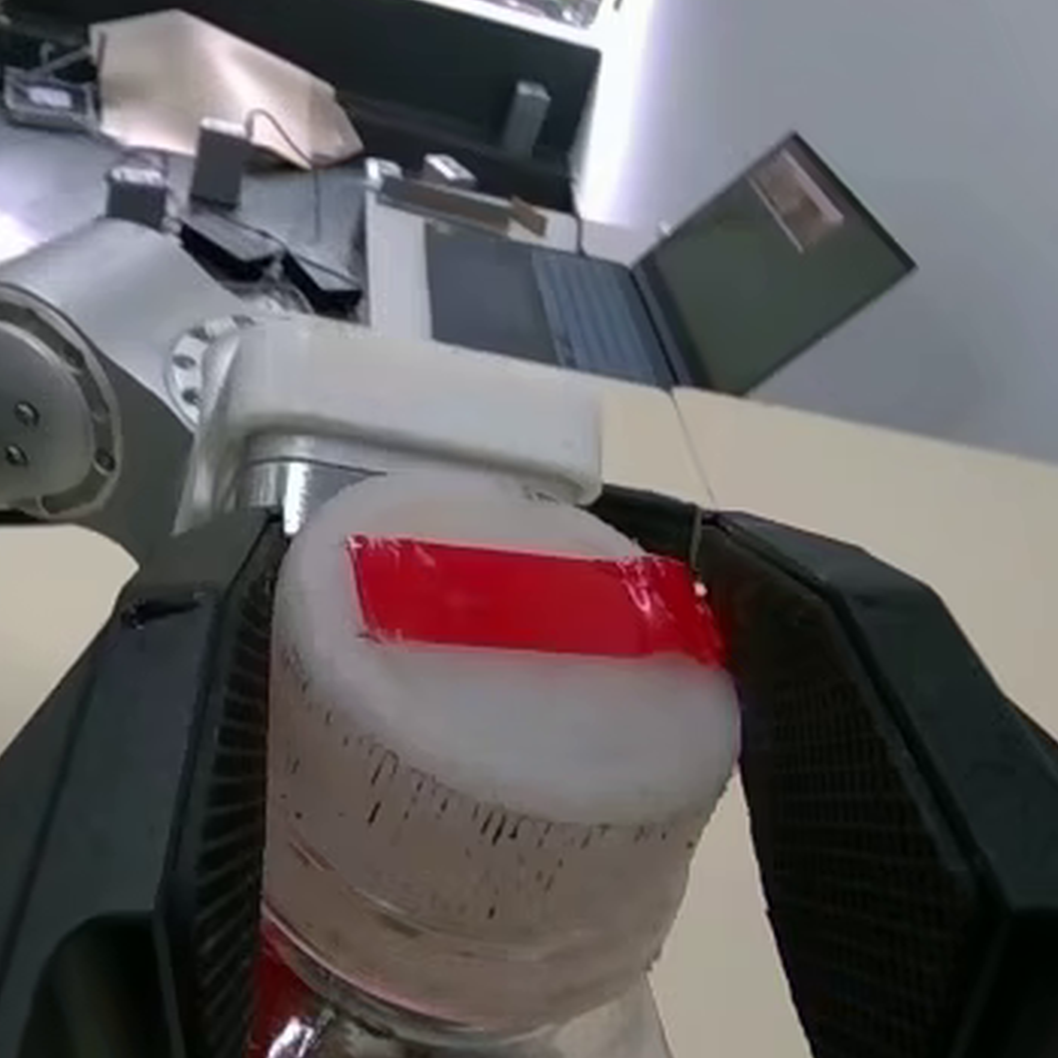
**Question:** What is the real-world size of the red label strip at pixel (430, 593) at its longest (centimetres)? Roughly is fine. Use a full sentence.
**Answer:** The real-world length of the red label strip at pixel (430, 593) comes to approximately 3 cm.

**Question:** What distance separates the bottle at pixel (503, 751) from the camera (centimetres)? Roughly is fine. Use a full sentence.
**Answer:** The estimated depth of the bottle at pixel (503, 751) from the camera is 8 cm.

